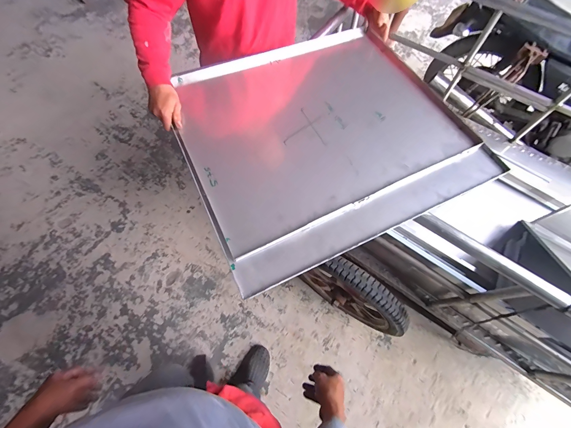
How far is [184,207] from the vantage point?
155.0 cm

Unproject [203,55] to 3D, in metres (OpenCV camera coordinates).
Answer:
(-0.265, -0.516, 0.894)

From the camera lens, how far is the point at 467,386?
3.938 ft

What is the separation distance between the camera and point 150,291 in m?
1.362

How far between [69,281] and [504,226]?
2.003m

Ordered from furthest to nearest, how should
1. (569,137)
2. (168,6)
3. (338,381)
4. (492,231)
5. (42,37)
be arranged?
(42,37), (569,137), (492,231), (168,6), (338,381)

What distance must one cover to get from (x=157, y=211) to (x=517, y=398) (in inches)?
75.52

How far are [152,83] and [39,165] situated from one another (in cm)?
137.1

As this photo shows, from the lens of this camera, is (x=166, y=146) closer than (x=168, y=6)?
No

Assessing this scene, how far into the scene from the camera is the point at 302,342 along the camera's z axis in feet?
4.237

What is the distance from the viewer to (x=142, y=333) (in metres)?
1.283

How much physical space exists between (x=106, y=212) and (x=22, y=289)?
1.635 feet

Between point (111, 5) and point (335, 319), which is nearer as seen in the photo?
point (335, 319)

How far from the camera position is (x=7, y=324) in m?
1.242

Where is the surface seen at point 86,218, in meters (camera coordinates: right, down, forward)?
(-1.072, 0.024, 1.478)

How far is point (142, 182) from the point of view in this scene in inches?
62.72

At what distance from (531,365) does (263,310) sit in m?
1.028

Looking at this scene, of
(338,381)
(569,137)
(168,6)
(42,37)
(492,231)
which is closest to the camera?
(338,381)

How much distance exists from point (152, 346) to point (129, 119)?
1.327 m

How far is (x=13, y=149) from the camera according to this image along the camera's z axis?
1568 millimetres

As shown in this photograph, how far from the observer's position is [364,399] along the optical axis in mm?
1195

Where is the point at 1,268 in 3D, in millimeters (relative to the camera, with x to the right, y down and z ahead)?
(-1372, 266, 1327)

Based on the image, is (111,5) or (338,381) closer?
(338,381)
